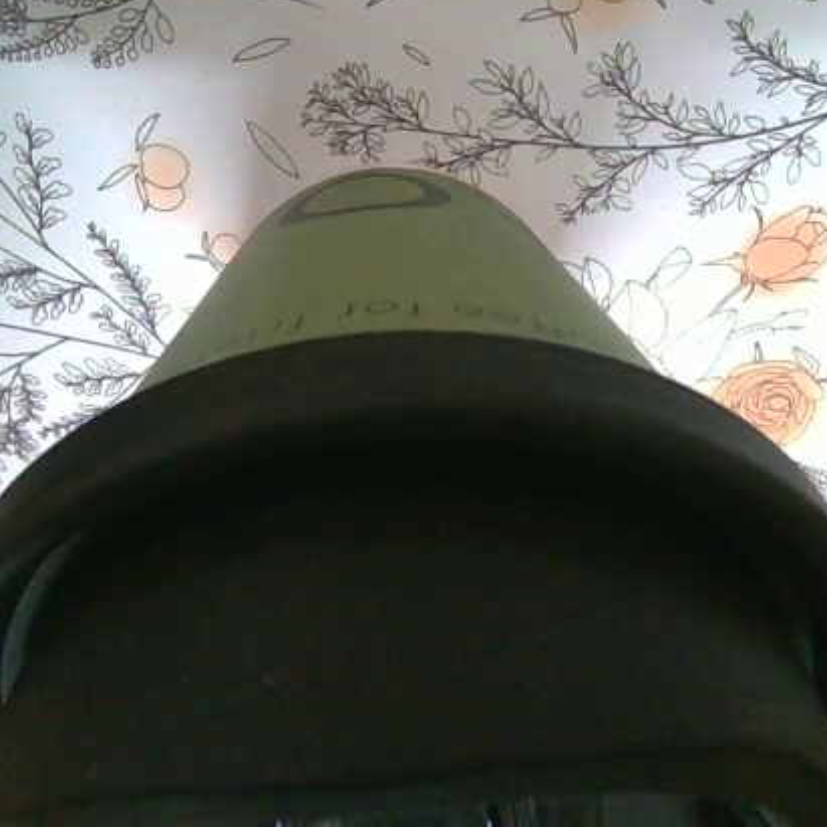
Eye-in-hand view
how far to the takeout coffee from the fingertips
[mm] A rough figure will do. 46
